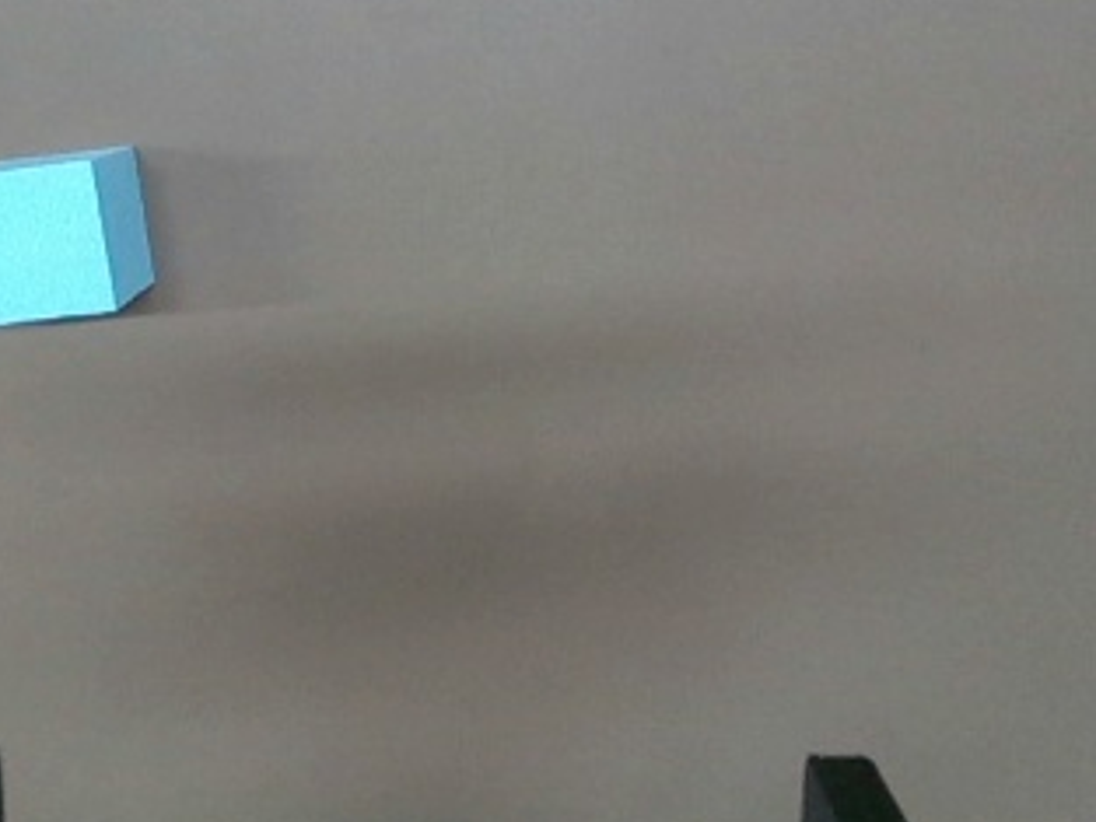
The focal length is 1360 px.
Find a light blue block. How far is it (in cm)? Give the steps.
Location: (43, 229)
Opposite edges: (37, 160), (60, 315)
Apparent span = sqrt((60 - 37)^2 + (315 - 160)^2) = 157 px
Physical span ≈ 6.1 cm
Depth = focal length * physical span / apparent span = 1360 * 6.1 / 157 = 52.8 cm
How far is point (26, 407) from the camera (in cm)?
59.4
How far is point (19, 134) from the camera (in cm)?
57.0
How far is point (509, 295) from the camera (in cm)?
58.1
